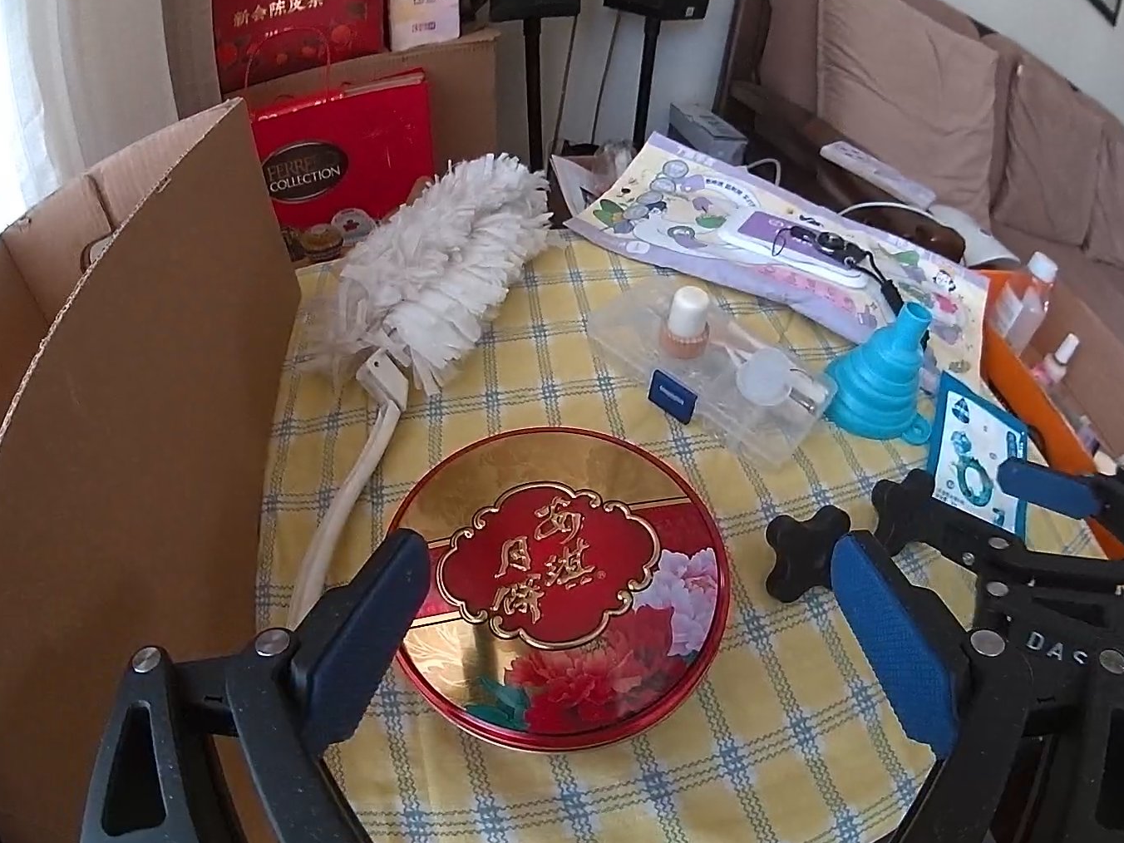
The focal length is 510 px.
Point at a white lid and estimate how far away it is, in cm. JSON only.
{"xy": [687, 314], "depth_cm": 23.7}
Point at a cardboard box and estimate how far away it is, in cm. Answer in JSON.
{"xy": [461, 67], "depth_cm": 54.0}
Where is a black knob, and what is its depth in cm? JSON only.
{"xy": [803, 547], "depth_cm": 18.8}
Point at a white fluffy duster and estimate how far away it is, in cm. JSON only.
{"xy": [420, 284], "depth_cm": 22.6}
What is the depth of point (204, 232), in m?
0.16
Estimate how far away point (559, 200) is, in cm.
66.9
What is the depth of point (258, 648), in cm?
5.9
